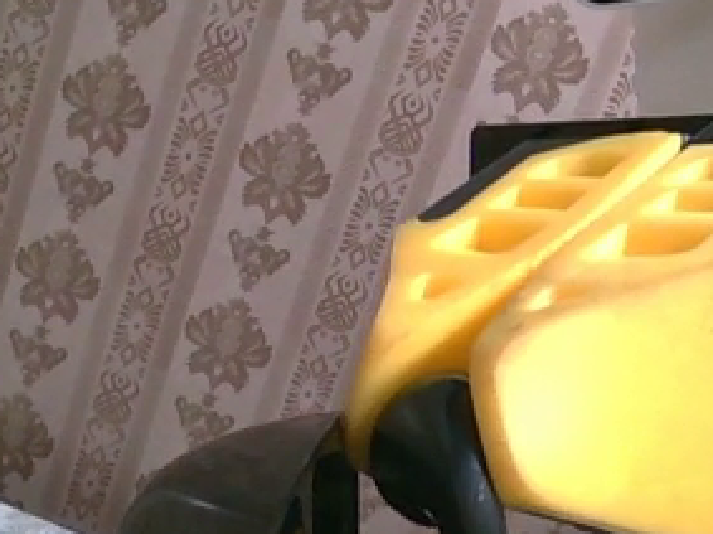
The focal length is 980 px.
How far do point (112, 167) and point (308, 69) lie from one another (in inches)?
6.45

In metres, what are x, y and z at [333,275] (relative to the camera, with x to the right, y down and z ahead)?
(-0.016, 0.008, 0.725)

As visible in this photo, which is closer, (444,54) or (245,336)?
(444,54)

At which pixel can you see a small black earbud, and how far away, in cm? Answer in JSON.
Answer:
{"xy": [444, 499], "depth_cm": 8.8}

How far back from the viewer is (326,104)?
714mm

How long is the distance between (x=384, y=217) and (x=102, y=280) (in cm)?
22.1

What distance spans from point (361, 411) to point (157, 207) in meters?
0.666

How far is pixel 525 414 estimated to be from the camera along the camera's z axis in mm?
89

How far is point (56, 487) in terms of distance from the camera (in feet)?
2.570

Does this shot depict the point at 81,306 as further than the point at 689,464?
Yes

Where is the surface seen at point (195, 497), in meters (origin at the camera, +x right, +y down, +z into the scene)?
(-0.012, 0.018, 0.074)

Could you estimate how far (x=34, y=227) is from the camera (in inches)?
30.04

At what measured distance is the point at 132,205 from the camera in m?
0.747

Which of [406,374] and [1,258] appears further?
[1,258]

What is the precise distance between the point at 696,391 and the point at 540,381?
1.6cm

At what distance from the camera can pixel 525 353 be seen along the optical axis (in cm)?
8.9

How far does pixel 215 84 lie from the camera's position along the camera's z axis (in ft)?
2.385

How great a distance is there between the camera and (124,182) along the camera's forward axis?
29.39 inches
